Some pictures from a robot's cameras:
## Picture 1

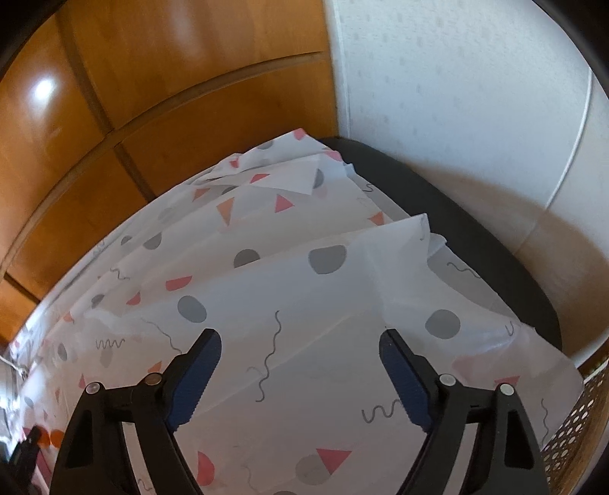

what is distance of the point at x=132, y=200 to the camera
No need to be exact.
roughly 31 cm
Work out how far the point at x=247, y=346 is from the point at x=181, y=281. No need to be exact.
roughly 12 cm
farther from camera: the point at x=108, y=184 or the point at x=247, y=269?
the point at x=108, y=184
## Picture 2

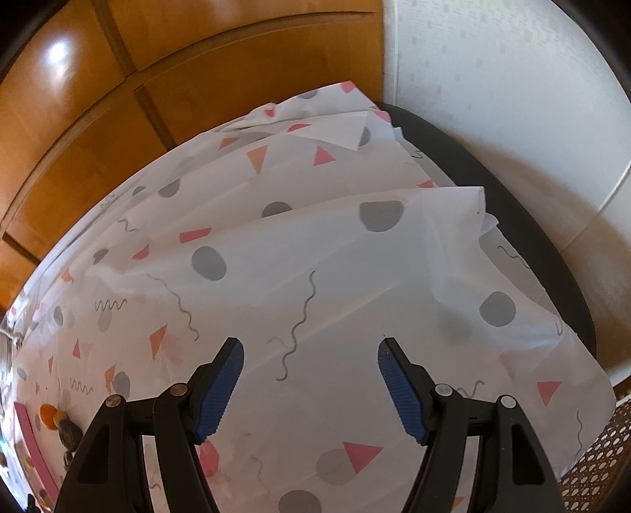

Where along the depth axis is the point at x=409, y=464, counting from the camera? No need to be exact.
roughly 12 cm
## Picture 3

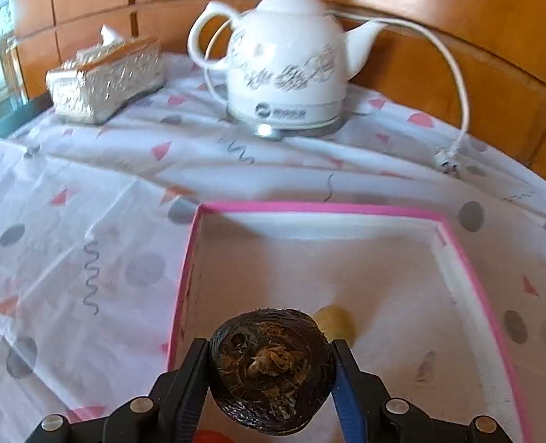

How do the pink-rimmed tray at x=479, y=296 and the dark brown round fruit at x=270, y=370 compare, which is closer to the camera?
the dark brown round fruit
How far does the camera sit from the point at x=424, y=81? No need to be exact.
roughly 37 cm
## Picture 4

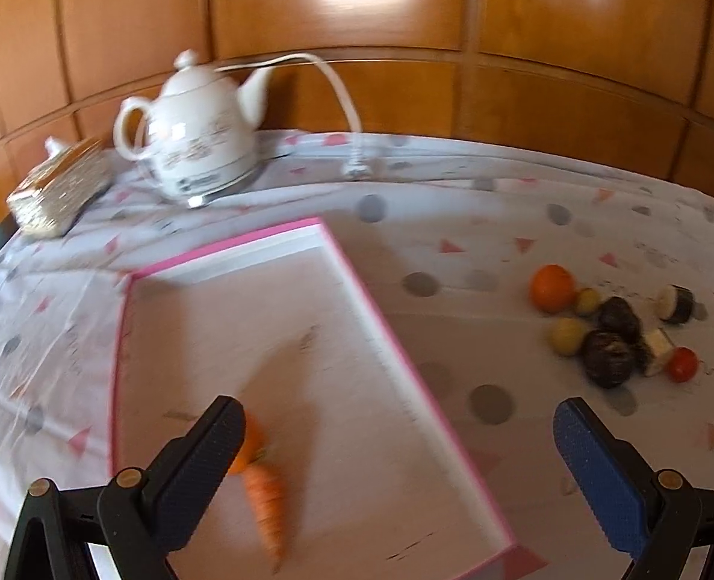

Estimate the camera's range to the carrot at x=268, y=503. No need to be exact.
roughly 16 cm
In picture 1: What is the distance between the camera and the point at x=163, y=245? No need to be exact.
roughly 26 cm
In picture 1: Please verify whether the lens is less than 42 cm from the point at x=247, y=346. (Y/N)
Y
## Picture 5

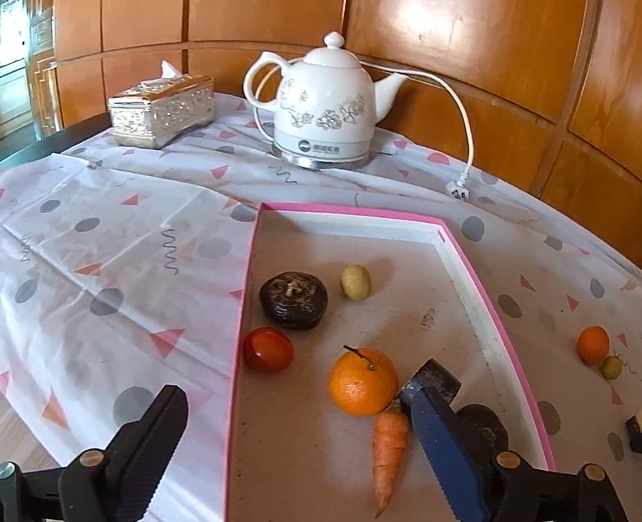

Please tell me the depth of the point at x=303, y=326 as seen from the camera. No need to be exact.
roughly 22 cm
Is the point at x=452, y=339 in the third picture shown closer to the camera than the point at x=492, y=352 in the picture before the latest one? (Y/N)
Y
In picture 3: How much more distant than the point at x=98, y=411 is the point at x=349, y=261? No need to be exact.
roughly 9 cm
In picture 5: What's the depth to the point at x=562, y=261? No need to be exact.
roughly 37 cm
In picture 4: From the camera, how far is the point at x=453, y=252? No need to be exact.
roughly 34 cm
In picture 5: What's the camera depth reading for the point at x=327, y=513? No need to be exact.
roughly 14 cm
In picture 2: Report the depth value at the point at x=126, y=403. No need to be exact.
roughly 6 cm
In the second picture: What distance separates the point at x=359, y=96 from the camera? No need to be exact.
roughly 22 cm
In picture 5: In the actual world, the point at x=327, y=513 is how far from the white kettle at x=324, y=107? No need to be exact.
roughly 43 cm
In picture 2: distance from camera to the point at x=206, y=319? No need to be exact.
roughly 19 cm
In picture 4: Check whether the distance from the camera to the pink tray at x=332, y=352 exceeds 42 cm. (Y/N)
N
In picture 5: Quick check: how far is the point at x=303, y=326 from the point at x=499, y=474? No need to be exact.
roughly 17 cm
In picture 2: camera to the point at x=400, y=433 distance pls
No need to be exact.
roughly 13 cm
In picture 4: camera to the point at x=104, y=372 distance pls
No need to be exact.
roughly 25 cm
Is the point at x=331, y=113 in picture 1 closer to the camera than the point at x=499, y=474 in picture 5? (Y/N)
N
